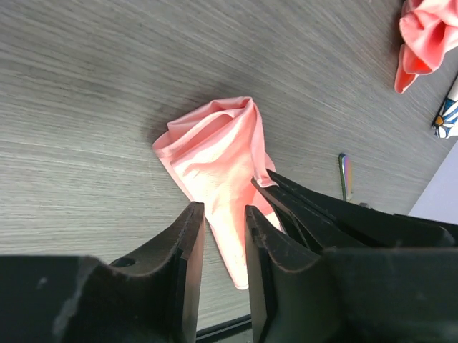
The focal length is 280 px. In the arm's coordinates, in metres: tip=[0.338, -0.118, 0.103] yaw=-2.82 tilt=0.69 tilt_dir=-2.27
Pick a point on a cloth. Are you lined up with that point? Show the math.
Cloth: at (428, 23)
Spot straight below the gripper: (166, 156)
Offset right in the image ≈ 0.305 m
Offset up in the image ≈ 0.080 m
Image right, in the arm's axes = (cos(yaw), sin(yaw)) = (cos(-2.82), sin(-2.82)) = (-0.949, -0.316)
Image up, in the arm's axes = (-sin(yaw), cos(yaw)) = (0.316, -0.949)
Move = offset right × image right + offset up × image up = 0.305 × (-0.949, -0.316) + 0.080 × (0.316, -0.949) = (-0.264, -0.172) m
Goal = tip + move = (0.338, -0.118) + (-0.264, -0.172) = (0.074, -0.290) m
Distance to move = √((-0.264)² + (-0.172)²) = 0.315 m
Lined up (within 0.02 m)? 0.315 ≥ 0.02, so no
